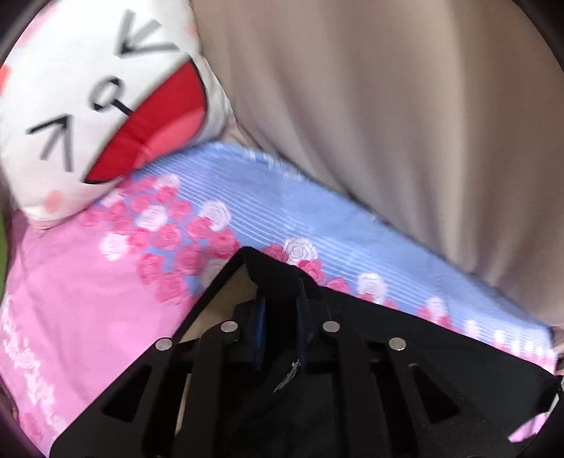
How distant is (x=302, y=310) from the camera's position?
9.3cm

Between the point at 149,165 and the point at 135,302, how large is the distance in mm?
197

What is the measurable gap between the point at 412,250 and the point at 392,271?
0.058 m

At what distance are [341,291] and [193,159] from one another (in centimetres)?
26.0

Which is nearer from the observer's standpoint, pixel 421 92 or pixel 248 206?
pixel 421 92

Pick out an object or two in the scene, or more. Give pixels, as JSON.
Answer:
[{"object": "black pants", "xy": [405, 338]}]

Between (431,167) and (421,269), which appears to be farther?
(421,269)

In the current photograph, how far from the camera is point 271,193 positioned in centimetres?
27.1

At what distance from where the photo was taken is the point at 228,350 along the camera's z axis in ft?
0.223

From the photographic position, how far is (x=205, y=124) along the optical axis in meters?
0.243

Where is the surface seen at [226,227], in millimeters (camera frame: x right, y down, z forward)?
(-60, -2, 231)

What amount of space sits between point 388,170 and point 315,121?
8.8 centimetres

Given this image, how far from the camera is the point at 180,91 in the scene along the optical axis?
0.602 ft

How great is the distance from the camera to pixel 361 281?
22.4 centimetres

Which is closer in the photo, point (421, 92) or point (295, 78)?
point (421, 92)

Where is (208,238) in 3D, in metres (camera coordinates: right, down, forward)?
(-0.076, 0.010, 0.219)

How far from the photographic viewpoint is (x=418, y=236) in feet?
0.783

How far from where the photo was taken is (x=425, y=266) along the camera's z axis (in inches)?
9.86
